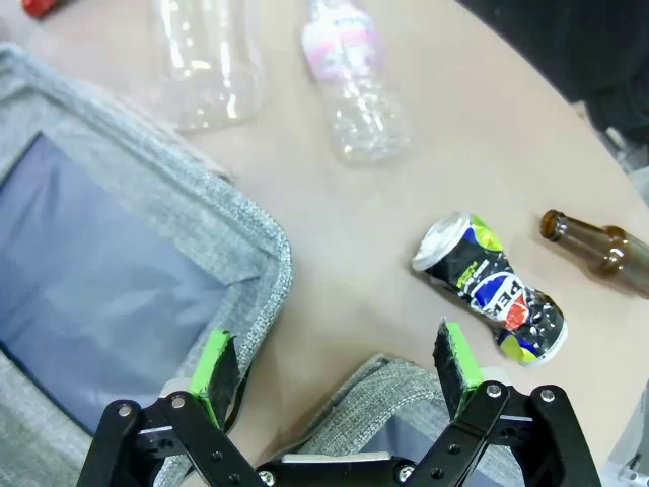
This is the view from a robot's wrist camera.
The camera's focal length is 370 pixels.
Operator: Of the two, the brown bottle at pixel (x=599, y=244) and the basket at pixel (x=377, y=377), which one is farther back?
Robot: I'd go with the brown bottle.
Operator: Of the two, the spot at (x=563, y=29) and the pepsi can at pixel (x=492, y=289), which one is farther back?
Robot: I'd go with the spot at (x=563, y=29).
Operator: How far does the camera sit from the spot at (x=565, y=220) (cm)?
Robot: Depth: 26.0 centimeters.
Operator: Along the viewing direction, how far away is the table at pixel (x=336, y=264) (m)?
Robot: It's about 0.266 meters away.
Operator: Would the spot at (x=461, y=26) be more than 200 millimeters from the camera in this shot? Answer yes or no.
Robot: Yes.
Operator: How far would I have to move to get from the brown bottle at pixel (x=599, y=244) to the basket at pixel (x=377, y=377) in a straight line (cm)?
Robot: approx 22.7 centimeters
